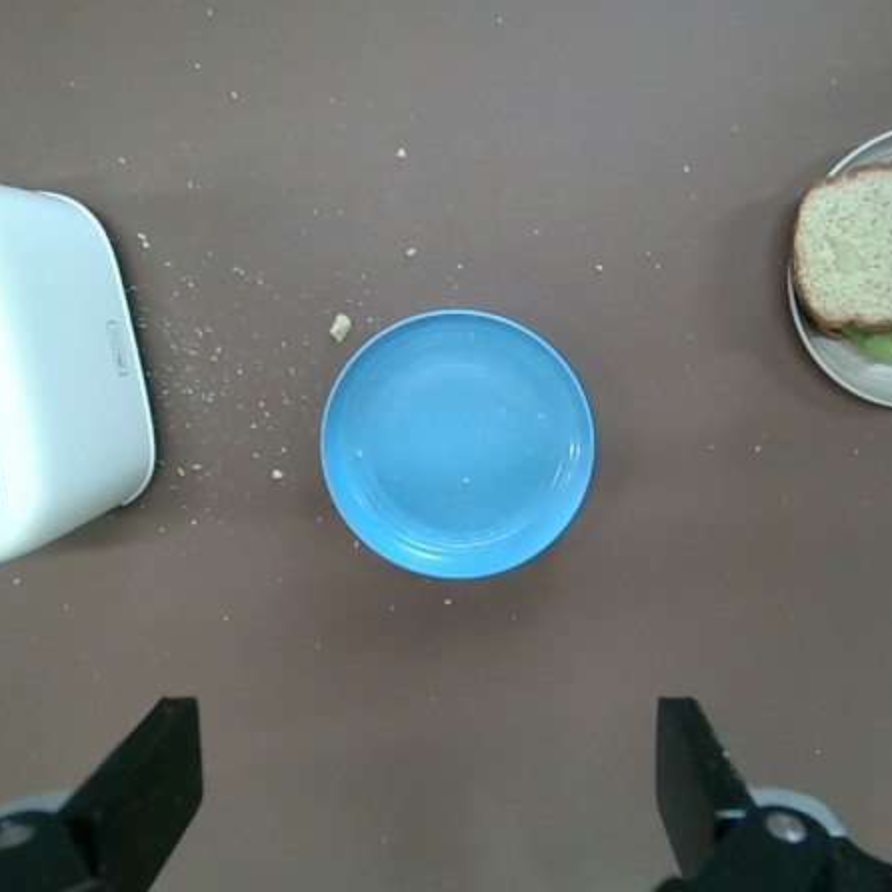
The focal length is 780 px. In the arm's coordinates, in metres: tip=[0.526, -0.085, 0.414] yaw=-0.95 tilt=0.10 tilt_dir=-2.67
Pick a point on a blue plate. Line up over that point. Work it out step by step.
Blue plate: pixel (459, 427)
Where the gripper would land: (475, 400)
Error right in the picture ≈ -0.013 m
Error up in the picture ≈ -0.019 m
Picture right, in the arm's axes = (cos(yaw), sin(yaw)) = (cos(-0.95), sin(-0.95)) = (0.582, -0.813)
Picture up, in the arm's axes = (-sin(yaw), cos(yaw)) = (0.813, 0.582)
Move = error right × picture right + error up × picture up = -0.013 × (0.582, -0.813) + (-0.019) × (0.813, 0.582) = (-0.023, 0.000) m
Target = tip + move = (0.526, -0.085) + (-0.023, 0.000) = (0.503, -0.085) m
Distance to move = √((-0.023)² + 0.000²) = 0.023 m
Lined up before the move (within 0.02 m)? 0.023 ≥ 0.02, so no
